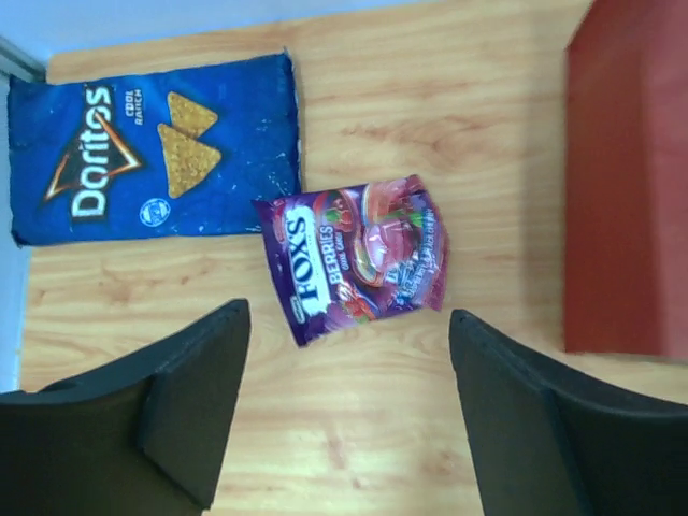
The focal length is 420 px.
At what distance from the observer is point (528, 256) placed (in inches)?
13.98

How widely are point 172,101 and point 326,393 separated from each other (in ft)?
1.034

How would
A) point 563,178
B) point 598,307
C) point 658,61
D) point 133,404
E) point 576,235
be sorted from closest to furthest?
point 133,404, point 658,61, point 598,307, point 576,235, point 563,178

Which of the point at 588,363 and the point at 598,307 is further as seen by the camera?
the point at 588,363

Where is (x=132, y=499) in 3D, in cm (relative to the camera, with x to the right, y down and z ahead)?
(-4.0, 4.3, 7.6)

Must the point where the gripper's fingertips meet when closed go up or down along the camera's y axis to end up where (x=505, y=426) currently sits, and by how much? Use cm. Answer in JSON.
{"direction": "down", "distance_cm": 1.9}

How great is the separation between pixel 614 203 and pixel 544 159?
0.113 meters

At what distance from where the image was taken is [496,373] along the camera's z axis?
0.100 m

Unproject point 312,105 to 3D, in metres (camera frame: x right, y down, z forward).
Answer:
(-0.037, -0.152, 0.409)

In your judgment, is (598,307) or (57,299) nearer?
(598,307)

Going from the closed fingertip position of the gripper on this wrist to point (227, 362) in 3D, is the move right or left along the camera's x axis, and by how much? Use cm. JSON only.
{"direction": "left", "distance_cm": 3.5}

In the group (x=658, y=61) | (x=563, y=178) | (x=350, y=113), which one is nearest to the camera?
(x=658, y=61)

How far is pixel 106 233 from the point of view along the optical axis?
1.332 ft

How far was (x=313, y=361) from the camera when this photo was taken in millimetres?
372

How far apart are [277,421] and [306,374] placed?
0.160 feet

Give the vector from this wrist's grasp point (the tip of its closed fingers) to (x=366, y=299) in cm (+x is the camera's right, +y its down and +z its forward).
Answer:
(1.3, 1.2, 19.4)

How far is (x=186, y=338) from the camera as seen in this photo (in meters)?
0.105

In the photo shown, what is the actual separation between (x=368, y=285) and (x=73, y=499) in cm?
28.9

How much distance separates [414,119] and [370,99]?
0.156 feet

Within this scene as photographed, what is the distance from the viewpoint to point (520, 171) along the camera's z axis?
1.202 feet

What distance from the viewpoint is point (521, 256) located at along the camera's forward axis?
35.6cm

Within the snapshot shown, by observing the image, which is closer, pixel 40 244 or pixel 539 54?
pixel 539 54

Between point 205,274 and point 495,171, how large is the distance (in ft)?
0.929

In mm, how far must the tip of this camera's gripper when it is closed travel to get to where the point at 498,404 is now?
64

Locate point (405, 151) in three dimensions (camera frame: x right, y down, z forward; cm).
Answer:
(5.1, -10.2, 38.7)

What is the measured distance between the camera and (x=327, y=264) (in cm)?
35.3

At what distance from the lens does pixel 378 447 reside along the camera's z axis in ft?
1.153
